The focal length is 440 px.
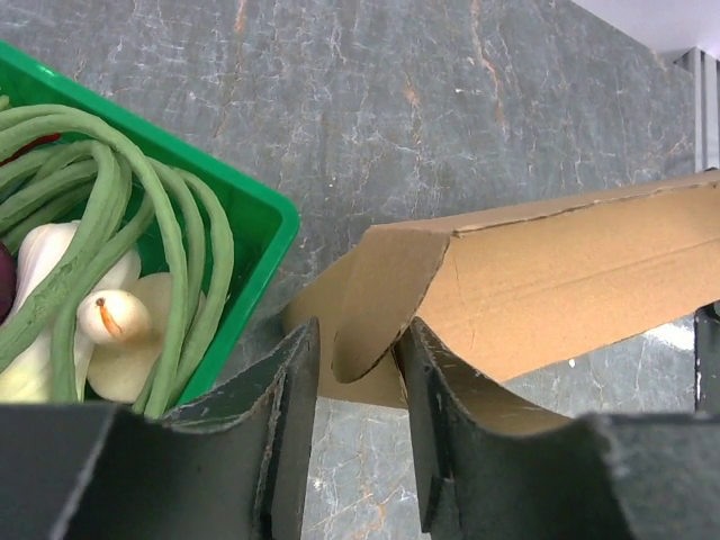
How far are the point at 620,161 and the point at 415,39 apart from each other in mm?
270

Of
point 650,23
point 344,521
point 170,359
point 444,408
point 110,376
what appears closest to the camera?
point 444,408

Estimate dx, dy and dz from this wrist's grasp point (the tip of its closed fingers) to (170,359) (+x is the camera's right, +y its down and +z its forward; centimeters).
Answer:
(-9.9, 2.6, 7.8)

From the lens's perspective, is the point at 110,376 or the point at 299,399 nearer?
the point at 299,399

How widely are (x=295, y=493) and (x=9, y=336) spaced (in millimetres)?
171

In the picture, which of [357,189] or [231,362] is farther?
[357,189]

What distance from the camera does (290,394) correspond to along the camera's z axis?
8.5 centimetres

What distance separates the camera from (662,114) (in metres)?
0.555

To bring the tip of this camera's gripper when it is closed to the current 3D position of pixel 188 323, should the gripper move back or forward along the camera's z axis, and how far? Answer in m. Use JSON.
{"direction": "forward", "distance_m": 0.091}

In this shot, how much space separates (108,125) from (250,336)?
159 millimetres

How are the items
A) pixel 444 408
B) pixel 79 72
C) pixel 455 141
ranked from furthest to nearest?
pixel 455 141 → pixel 79 72 → pixel 444 408

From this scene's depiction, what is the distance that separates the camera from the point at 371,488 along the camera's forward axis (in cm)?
31.3

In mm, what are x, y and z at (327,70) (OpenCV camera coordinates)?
(-36, -185, 406)

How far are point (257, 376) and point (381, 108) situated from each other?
0.365m

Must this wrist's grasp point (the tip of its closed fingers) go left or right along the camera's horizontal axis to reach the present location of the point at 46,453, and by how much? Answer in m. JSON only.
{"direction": "left", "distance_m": 0.021}

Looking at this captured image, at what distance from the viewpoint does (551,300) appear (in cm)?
18.4

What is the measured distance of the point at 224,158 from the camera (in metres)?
0.348

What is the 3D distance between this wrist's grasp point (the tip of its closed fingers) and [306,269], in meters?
0.201

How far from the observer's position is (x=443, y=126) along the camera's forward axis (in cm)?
43.1

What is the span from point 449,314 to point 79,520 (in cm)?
14.8

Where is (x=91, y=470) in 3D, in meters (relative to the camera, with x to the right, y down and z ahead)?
(-0.020, 0.014, 0.032)

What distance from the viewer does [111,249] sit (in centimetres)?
22.9

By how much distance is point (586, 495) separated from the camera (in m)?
0.030

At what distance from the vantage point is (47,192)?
0.265 meters

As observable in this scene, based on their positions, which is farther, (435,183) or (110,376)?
(435,183)

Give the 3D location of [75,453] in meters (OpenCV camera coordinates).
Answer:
(-0.022, 0.014, 0.032)

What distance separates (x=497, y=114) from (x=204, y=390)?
0.390m
